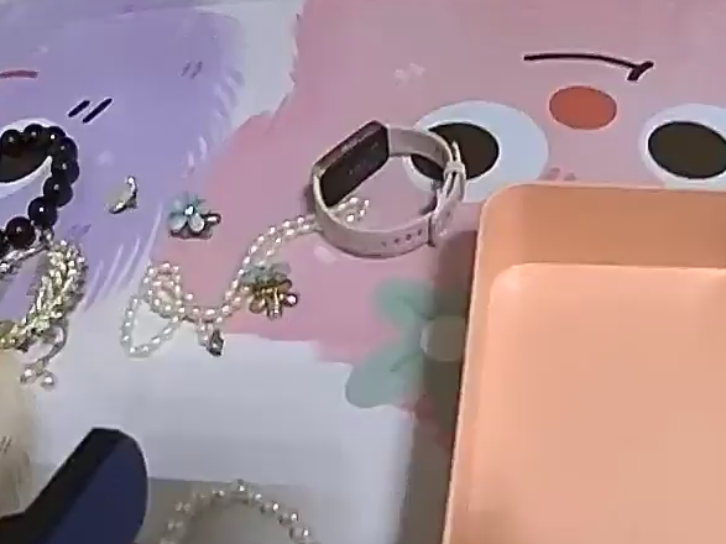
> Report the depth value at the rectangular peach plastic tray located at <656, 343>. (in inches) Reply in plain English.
Along the camera's viewing axis, the rectangular peach plastic tray located at <656, 343> is 11.0 in out.
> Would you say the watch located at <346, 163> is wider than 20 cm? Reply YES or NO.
NO
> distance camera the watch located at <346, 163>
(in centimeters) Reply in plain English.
From where the picture was taken, the watch located at <346, 163> is about 33.2 cm away.
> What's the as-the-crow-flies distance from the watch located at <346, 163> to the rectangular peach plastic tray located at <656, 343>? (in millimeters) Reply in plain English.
The rectangular peach plastic tray located at <656, 343> lies at a distance from the watch located at <346, 163> of about 153 mm.
